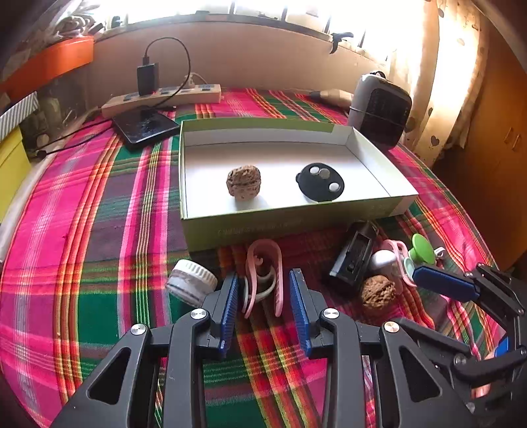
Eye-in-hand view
Q1. Is the walnut located at [244, 180]'s width under 1 cm? Return a boolean.
A1. False

Q2. So how far away from us is the plaid cloth in this picture in cm?
A2. About 12.2 cm.

Q3. What depth does the camera see the pink clip located at [264, 253] at in cm?
A3. 13.5 cm.

